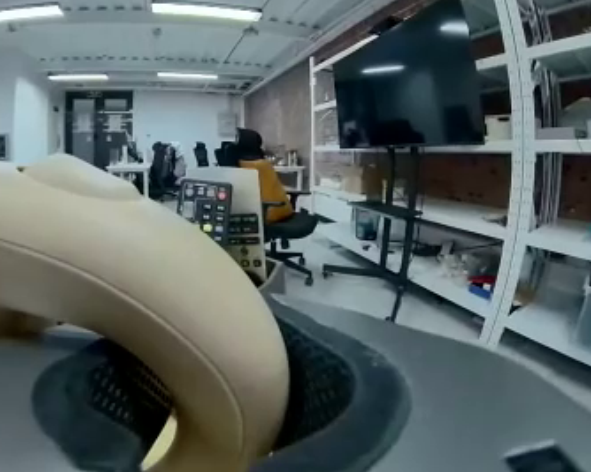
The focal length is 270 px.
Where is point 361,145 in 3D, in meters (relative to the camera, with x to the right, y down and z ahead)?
(0.501, -0.630, 1.906)

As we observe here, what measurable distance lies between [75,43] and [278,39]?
139.92 inches

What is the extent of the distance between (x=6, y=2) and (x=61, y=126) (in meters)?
2.922

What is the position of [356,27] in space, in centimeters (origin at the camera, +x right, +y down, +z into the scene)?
(89.2, -243.7, 268.7)

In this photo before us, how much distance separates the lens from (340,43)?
9.790 ft

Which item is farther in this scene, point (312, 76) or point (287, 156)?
point (287, 156)

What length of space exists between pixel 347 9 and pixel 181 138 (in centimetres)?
381.9

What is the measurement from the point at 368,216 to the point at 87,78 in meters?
5.277

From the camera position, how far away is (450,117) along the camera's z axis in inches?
47.31

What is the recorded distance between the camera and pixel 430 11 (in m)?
1.042

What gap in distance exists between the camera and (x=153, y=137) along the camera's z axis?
448.7cm

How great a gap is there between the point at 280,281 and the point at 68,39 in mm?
5095

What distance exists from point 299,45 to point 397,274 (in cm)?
380.4

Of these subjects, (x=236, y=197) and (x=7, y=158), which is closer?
(x=236, y=197)

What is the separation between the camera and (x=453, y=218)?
5.111ft

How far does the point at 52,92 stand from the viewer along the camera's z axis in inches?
131.12

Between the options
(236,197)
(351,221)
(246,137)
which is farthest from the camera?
(351,221)

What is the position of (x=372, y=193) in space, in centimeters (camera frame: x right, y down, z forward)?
(63.4, -32.7, 222.2)

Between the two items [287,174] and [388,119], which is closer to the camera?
[388,119]

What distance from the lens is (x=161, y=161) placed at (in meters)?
3.768

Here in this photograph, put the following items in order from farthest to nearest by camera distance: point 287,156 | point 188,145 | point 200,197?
point 188,145
point 287,156
point 200,197

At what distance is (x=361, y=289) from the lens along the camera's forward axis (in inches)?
79.41

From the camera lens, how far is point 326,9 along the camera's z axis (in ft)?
9.251
